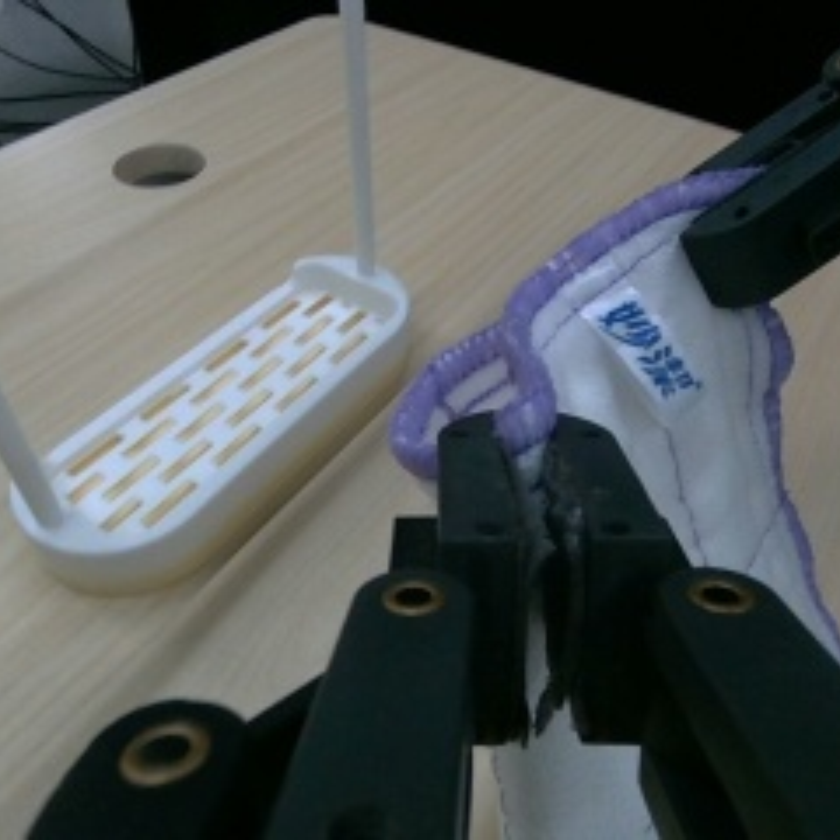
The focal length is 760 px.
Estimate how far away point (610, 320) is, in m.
0.132
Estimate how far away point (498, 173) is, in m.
0.434
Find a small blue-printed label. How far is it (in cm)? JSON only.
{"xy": [635, 334], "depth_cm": 13.2}
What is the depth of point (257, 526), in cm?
25.7
